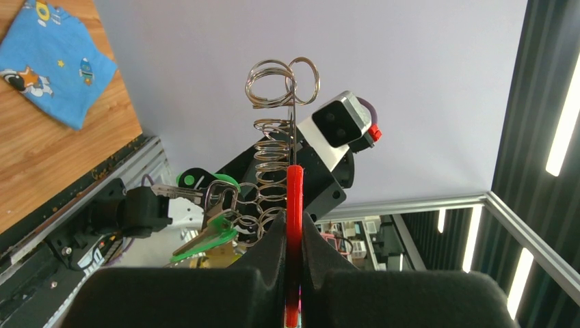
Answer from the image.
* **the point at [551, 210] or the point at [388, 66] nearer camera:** The point at [388, 66].
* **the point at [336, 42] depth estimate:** 684 millimetres.
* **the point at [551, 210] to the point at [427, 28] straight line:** 2154 millimetres.
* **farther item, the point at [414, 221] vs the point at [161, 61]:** The point at [414, 221].
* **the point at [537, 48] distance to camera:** 2019 millimetres.
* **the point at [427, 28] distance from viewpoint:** 661 millimetres.
